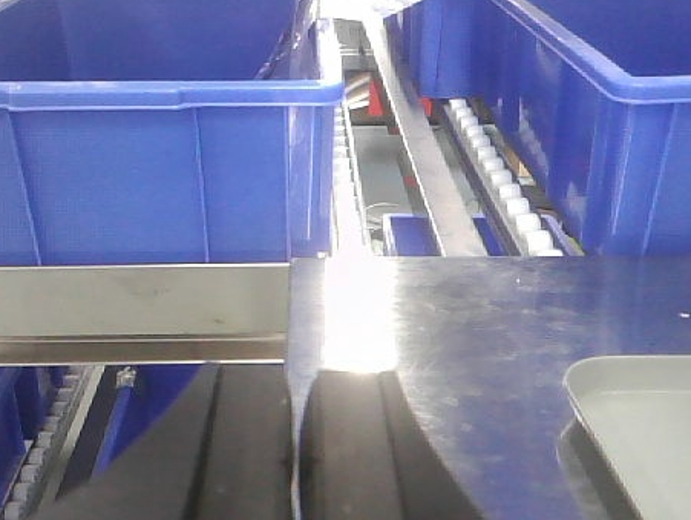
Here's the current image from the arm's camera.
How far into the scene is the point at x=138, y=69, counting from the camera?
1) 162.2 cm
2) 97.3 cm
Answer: 2
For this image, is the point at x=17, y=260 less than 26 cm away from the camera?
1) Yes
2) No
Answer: 2
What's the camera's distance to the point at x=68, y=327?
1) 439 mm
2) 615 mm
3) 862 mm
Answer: 2
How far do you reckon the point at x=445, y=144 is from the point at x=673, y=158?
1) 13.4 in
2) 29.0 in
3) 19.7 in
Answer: 3
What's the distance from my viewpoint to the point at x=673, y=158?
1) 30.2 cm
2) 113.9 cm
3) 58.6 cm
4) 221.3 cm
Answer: 3
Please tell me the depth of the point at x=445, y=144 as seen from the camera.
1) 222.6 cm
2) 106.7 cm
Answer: 2
